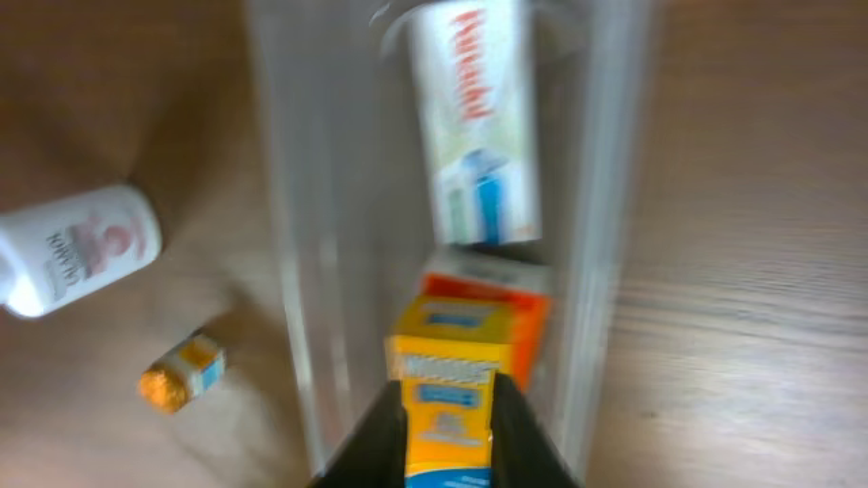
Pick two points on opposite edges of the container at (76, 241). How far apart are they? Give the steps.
Actual span ≈ 6.3 cm
Edges: (62, 199), (87, 293)
Span in pixels = √((87 − 62)² + (293 − 199)²) = 97 px
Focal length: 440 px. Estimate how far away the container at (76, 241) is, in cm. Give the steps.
Distance from the camera = focal length × actual span / span in pixels = 440 × 6.3 / 97 = 28.6 cm
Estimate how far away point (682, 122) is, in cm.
22.3
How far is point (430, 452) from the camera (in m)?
0.222
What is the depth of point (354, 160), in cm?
27.5
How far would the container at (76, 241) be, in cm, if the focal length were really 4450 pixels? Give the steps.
Distance from the camera = focal length × actual span / span in pixels = 4450 × 6.3 / 97 = 289.0 cm
